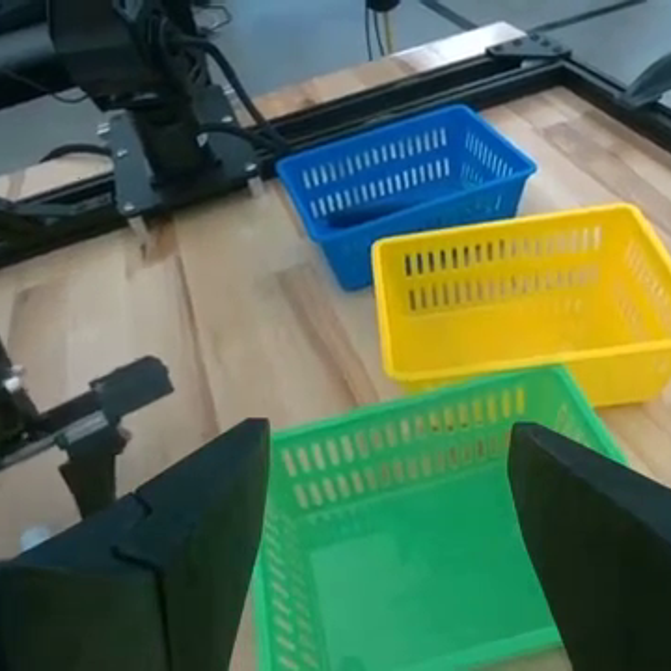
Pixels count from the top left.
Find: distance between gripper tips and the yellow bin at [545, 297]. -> 29.2 cm
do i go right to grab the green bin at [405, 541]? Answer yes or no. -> yes
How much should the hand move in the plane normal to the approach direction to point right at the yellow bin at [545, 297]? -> right by 11.3 cm; down by 5.2 cm
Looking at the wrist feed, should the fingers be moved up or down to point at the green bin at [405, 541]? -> down
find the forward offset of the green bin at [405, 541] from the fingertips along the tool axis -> 13.7 cm
